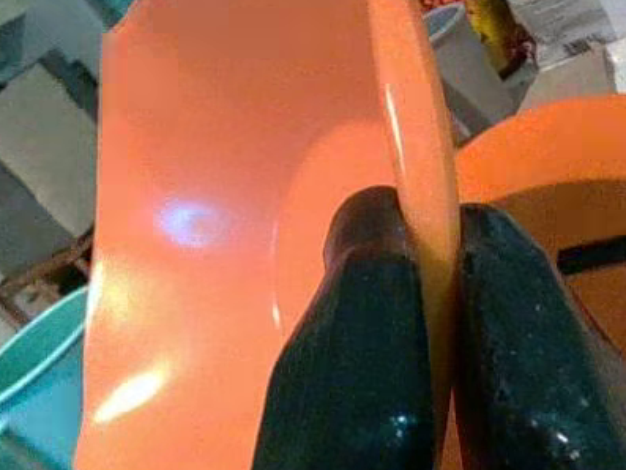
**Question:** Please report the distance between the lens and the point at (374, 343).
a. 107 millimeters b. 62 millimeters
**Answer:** b

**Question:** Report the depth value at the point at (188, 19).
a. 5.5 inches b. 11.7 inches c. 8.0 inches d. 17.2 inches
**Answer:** c

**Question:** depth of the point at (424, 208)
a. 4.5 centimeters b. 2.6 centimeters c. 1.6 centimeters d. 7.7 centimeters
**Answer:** d

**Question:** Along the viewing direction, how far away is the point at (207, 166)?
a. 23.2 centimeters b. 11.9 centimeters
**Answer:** a

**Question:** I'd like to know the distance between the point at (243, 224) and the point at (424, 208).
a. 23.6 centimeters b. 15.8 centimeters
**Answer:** b

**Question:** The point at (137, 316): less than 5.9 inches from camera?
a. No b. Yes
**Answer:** a

